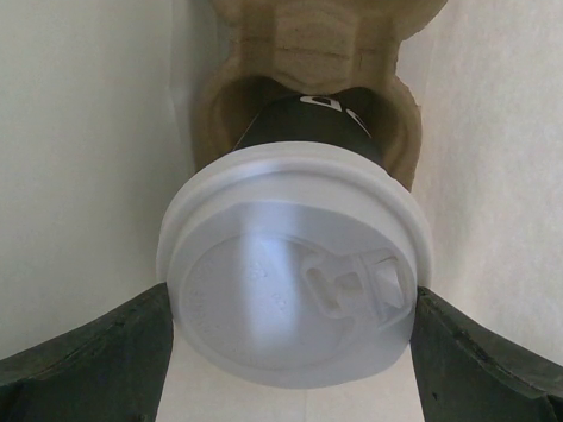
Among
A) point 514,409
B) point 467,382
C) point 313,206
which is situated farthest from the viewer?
point 313,206

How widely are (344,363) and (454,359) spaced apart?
0.171 ft

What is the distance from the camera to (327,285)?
0.431 ft

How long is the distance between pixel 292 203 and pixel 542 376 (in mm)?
70

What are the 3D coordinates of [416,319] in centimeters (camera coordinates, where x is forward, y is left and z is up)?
(12.9, -3.8, -3.1)

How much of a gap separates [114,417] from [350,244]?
0.231ft

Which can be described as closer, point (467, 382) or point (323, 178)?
point (467, 382)

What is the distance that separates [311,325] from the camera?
13.7 cm

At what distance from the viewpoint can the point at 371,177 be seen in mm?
131

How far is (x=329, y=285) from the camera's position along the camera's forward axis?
0.131 m

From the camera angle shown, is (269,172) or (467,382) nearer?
(467,382)

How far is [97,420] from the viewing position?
0.093 m

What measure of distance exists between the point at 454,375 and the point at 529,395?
0.109 feet

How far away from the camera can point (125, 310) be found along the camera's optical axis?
0.116 meters

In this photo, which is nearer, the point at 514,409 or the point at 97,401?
the point at 514,409

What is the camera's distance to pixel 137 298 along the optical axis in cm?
12.7

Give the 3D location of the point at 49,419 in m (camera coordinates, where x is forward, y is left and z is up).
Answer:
(0.076, 0.038, -0.034)

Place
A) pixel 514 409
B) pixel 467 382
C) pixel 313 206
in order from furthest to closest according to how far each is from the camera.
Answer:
pixel 313 206 → pixel 467 382 → pixel 514 409

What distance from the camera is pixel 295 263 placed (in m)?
0.129

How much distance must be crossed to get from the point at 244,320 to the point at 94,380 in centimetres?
5.3

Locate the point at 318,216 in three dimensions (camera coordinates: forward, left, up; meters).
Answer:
(0.123, -0.010, -0.002)

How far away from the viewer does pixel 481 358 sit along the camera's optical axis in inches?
3.27

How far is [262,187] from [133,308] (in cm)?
4.5
